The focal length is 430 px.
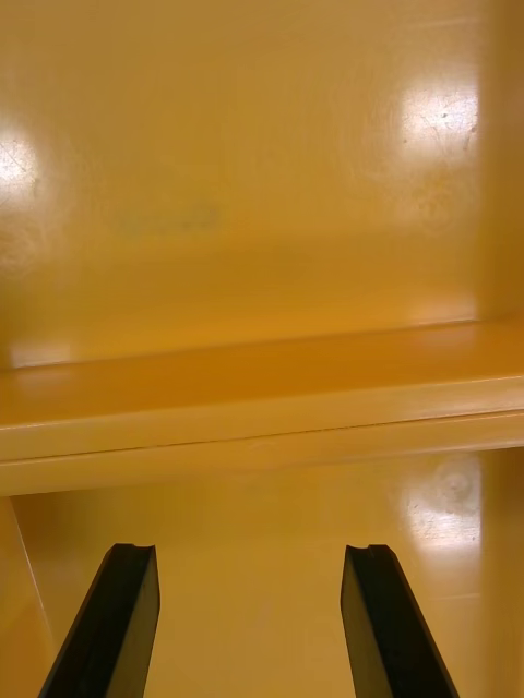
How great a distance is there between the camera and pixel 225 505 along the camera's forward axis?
0.25 meters

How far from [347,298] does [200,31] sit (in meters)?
0.14

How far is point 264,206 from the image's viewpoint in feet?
0.68

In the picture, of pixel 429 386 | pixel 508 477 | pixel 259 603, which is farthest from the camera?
pixel 259 603

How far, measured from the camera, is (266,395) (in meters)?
0.17

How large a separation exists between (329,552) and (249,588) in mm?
55

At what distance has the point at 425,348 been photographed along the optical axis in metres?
0.20

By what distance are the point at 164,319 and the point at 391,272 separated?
0.12 meters

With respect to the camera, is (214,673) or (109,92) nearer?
(109,92)

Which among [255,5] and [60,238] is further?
[60,238]

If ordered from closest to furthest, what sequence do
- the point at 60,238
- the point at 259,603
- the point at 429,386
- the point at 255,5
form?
1. the point at 429,386
2. the point at 255,5
3. the point at 60,238
4. the point at 259,603

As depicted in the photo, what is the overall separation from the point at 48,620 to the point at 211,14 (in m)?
0.35

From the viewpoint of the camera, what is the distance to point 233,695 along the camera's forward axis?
0.956ft

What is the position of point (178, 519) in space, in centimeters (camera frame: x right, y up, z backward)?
(-4.4, -10.1, -25.3)

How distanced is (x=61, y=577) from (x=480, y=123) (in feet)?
1.11

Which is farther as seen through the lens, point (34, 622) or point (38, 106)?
point (34, 622)

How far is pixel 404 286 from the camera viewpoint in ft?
0.71

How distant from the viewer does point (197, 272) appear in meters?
0.21

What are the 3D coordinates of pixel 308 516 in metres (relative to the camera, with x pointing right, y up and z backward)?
(0.033, -0.099, -0.253)

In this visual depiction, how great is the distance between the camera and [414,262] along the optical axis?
21.4 cm

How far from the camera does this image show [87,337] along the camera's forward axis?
223 millimetres

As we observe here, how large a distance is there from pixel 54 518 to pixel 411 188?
0.27 metres

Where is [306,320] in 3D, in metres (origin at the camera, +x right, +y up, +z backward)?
(0.027, 0.015, -0.221)
